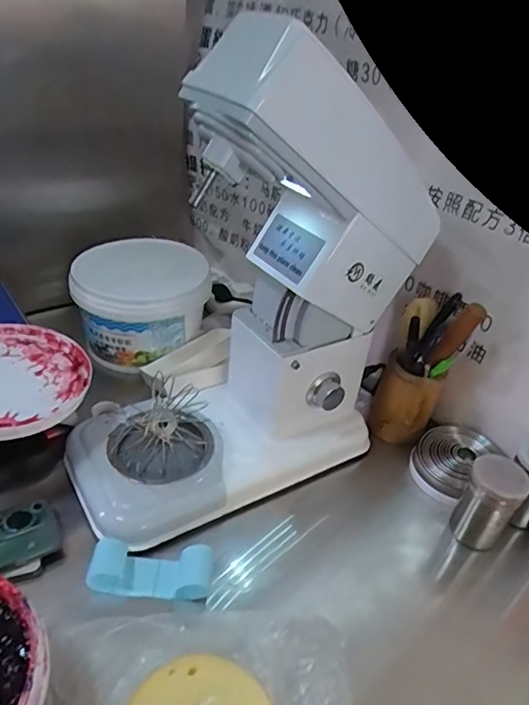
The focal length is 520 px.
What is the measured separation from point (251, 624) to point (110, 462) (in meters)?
0.266

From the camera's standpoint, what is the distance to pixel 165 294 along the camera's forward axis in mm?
829

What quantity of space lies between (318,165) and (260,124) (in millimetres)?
125

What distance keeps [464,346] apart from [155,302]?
0.476 meters

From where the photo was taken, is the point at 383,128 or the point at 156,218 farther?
the point at 156,218

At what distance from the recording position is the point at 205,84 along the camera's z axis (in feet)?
1.749

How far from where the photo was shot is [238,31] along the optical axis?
51.4cm

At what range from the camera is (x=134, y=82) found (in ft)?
3.565

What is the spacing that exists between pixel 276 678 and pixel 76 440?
38.9 centimetres

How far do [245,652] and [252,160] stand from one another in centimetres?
49.3

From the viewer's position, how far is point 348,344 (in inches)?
27.83

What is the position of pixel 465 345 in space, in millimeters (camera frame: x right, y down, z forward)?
(293, -10, 756)

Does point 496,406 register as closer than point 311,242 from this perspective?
No

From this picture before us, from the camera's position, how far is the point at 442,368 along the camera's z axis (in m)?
0.742

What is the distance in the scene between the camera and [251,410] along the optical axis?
0.745m

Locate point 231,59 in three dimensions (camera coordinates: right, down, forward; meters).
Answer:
(-0.034, -0.298, 0.530)

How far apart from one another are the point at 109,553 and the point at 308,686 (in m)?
0.255

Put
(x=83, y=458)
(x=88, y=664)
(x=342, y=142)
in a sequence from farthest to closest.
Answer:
(x=83, y=458)
(x=342, y=142)
(x=88, y=664)

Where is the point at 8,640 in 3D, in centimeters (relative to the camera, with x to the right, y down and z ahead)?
(-21.8, 24.5, 44.2)

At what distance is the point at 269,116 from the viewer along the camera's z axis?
494 millimetres

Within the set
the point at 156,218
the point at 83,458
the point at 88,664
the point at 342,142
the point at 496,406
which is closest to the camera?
the point at 88,664

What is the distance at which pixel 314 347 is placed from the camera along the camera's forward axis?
675 millimetres

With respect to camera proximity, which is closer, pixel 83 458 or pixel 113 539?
pixel 113 539
